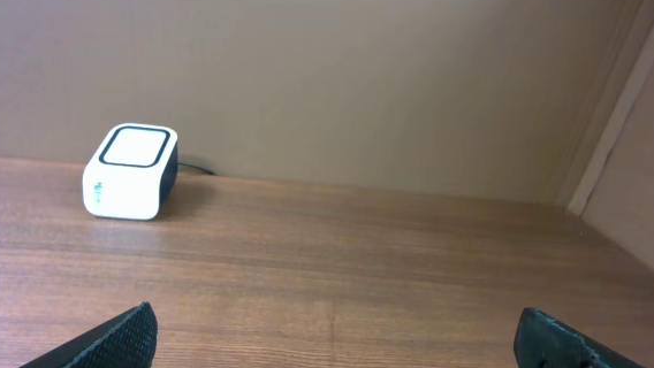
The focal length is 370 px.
1. What's the depth to the surface at (258, 54), in mm?
approx. 560 millimeters
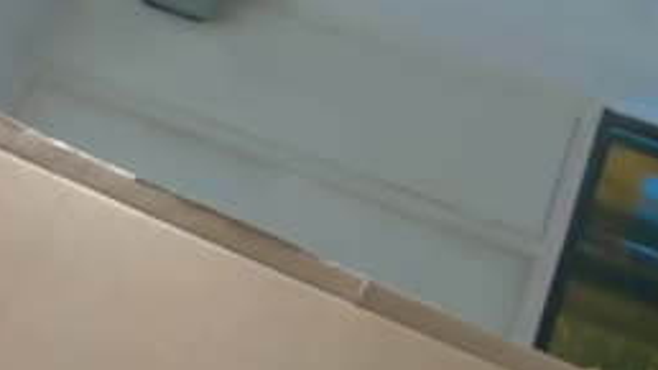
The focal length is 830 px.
2. What's the depth to the surface at (294, 75), in mm?
approx. 3066 millimeters
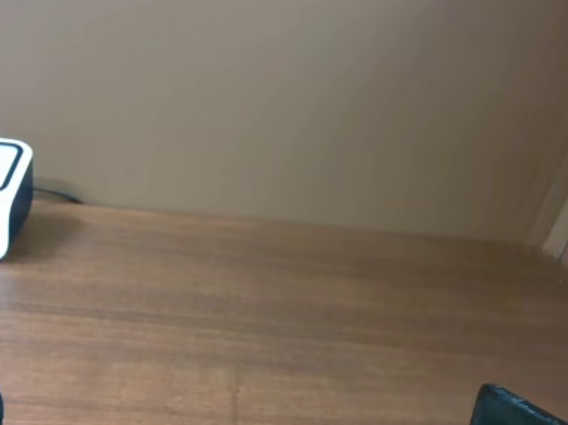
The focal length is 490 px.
3. What's the depth to the surface at (147, 270), in mm?
approx. 488 millimeters
